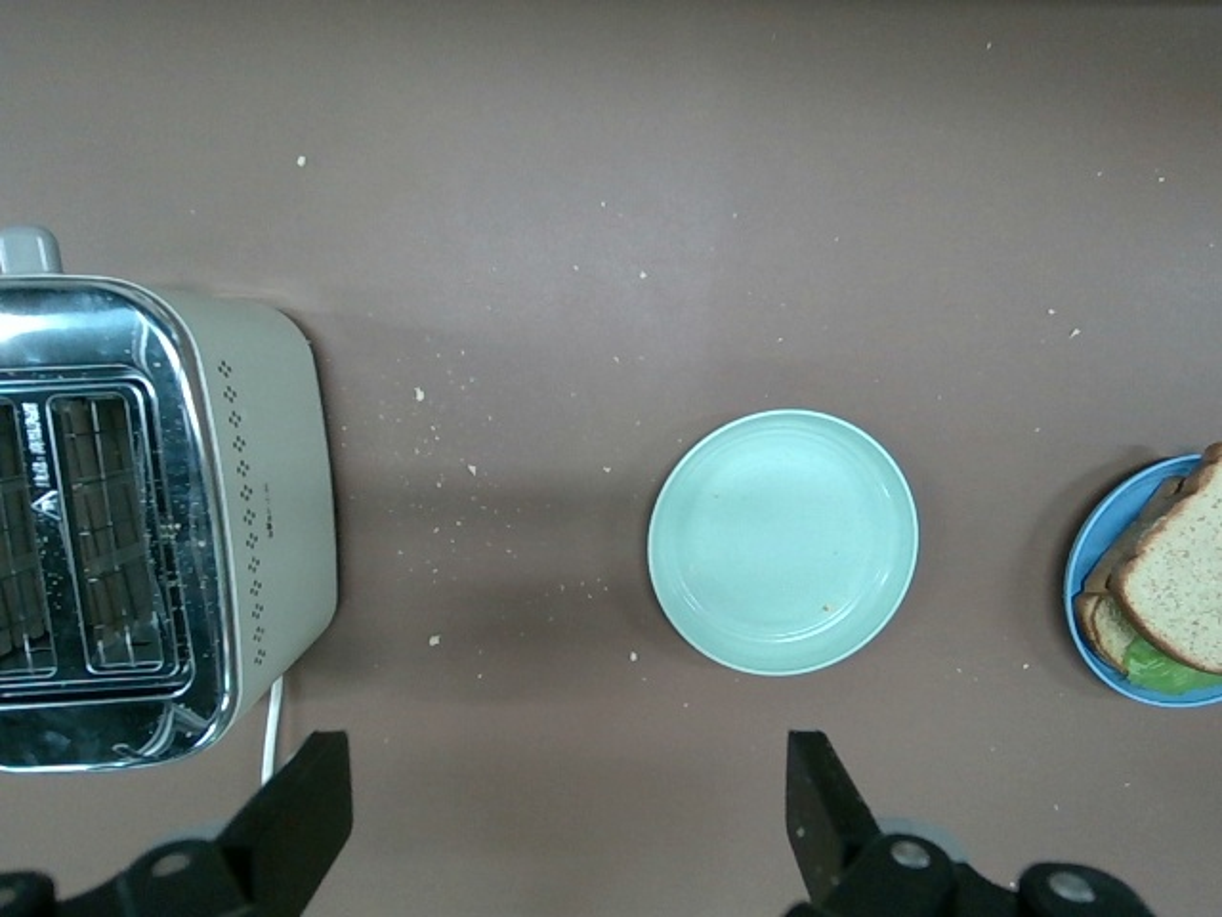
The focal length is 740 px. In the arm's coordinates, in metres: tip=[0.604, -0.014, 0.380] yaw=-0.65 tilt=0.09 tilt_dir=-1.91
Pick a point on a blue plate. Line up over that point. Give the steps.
Blue plate: at (783, 526)
Spot straight below the gripper: (589, 463)
Error right in the picture ~ 0.144 m
Error up in the picture ~ -0.051 m
Picture right, in the arm's axes = (cos(yaw), sin(yaw)) = (cos(-0.65), sin(-0.65)) = (0.796, -0.605)
Picture up, in the arm's axes = (-sin(yaw), cos(yaw)) = (0.605, 0.796)
Move = error right * picture right + error up * picture up = 0.144 * (0.796, -0.605) + (-0.051) * (0.605, 0.796) = (0.084, -0.128) m
Goal = tip + move = (0.604, -0.014) + (0.084, -0.128) = (0.688, -0.142) m
Length of the move = sqrt(0.084**2 + (-0.128)**2) = 0.153 m
Lined up before the move (within 0.02 m)? 0.153 >= 0.02, so no
